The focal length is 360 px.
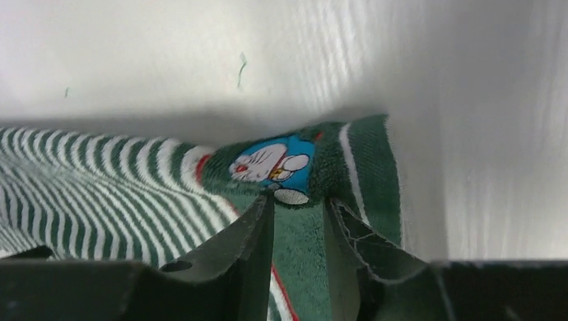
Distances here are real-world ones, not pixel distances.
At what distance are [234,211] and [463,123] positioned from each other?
0.13 metres

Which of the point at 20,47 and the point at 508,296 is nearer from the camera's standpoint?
the point at 508,296

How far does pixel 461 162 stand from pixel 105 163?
0.21 meters

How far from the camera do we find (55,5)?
19.2cm

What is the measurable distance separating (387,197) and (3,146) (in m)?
0.30

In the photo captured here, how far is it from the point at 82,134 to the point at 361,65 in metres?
0.20

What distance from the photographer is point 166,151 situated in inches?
7.91

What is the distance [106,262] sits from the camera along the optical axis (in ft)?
0.12

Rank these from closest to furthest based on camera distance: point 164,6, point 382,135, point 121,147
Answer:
point 382,135, point 164,6, point 121,147

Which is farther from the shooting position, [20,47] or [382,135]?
[20,47]

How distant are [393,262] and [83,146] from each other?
0.750 feet

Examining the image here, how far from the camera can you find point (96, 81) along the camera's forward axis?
21.2cm

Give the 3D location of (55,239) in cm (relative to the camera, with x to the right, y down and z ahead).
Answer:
(-21.0, 7.2, 33.7)

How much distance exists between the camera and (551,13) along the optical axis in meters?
0.10

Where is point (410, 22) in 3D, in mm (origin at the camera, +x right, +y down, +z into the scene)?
(43, -47, 117)

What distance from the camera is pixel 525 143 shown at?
4.77 inches

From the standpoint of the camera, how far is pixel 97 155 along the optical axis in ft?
0.77

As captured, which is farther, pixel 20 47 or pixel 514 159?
pixel 20 47

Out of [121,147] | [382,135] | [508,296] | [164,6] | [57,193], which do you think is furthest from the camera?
[57,193]

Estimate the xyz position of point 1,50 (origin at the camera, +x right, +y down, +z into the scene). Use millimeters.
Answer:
(-184, -72, 239)

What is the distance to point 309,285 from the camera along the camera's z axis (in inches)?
7.33

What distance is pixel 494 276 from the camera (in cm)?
3.3

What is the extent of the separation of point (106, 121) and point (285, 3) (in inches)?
5.96
